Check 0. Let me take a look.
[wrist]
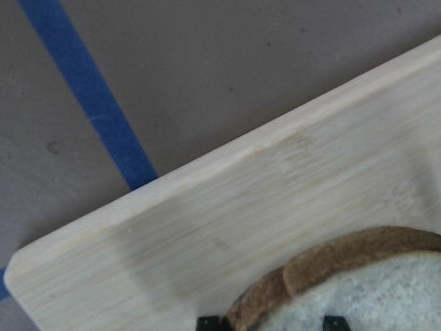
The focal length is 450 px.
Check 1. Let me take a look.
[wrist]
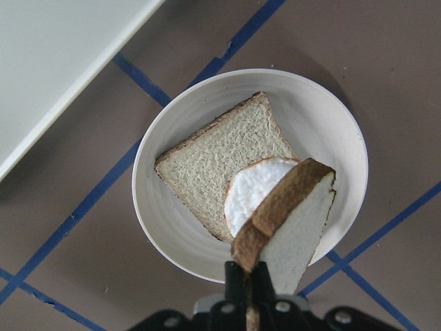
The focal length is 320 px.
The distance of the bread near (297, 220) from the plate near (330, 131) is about 12.8 cm.
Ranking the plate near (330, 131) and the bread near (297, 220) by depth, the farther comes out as the plate.
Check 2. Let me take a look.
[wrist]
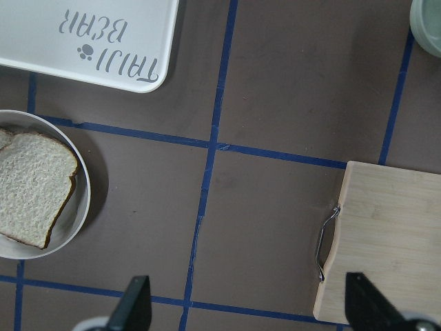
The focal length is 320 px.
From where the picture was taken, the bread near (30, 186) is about 40.4 cm away.
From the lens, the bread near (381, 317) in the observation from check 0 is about 14.1 cm away.
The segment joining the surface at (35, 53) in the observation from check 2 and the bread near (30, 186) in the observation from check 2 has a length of 17.0 cm.
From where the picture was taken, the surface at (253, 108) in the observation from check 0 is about 14.6 cm away.
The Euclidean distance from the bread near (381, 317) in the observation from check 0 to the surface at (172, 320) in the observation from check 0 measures 6.8 cm.
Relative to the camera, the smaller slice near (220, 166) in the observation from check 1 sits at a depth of 26.6 cm.
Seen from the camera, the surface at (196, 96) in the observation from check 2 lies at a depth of 42.4 cm.
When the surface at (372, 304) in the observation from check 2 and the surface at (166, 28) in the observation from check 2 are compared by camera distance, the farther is the surface at (166, 28) in the observation from check 2.
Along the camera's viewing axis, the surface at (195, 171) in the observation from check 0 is 13.6 cm out.
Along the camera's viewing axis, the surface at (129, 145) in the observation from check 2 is 43.4 cm out.
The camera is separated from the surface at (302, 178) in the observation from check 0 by 14.0 cm.
